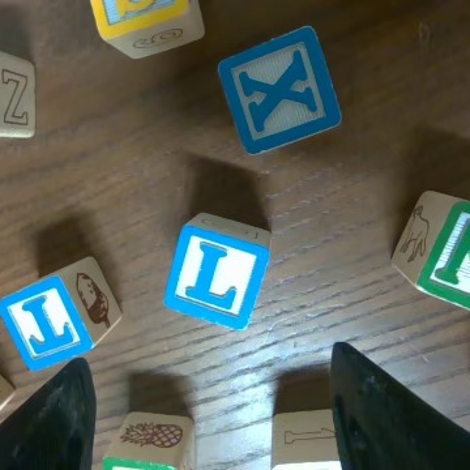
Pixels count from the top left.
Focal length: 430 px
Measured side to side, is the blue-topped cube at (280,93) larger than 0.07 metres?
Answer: Nope.
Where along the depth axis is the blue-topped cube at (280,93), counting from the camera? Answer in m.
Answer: 0.126 metres from the camera.
